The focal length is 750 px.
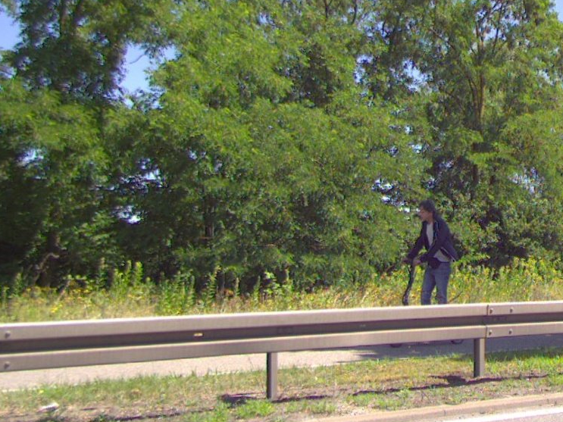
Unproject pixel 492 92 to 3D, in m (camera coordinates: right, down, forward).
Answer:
(7.39, -4.05, 25.64)

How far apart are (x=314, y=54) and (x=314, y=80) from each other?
0.71 meters

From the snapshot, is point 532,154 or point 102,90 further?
point 532,154

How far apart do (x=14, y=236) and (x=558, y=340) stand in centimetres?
1361

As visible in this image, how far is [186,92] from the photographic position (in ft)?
50.9

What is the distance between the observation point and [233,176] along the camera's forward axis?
16722 millimetres

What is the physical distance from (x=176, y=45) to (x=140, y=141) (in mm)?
2183

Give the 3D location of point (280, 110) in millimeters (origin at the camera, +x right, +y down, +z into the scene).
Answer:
(28, -2078, 16527)

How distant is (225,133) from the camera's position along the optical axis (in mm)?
16185

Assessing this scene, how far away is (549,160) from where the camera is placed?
2482 centimetres

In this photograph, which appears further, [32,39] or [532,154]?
[532,154]

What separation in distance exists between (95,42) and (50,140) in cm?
587

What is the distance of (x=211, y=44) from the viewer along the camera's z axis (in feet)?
60.4

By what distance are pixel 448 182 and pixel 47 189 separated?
434 inches

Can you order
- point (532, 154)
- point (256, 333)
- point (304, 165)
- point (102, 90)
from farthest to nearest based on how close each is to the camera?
point (532, 154)
point (102, 90)
point (304, 165)
point (256, 333)

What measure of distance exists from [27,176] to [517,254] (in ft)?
39.9

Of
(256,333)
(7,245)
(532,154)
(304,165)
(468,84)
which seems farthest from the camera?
(468,84)

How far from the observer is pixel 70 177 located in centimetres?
1818

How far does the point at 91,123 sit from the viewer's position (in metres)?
18.2

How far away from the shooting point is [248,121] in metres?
14.8

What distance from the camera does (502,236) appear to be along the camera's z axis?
20951mm

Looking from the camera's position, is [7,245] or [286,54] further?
[7,245]

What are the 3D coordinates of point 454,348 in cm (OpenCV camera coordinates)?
(197, 152, 837)
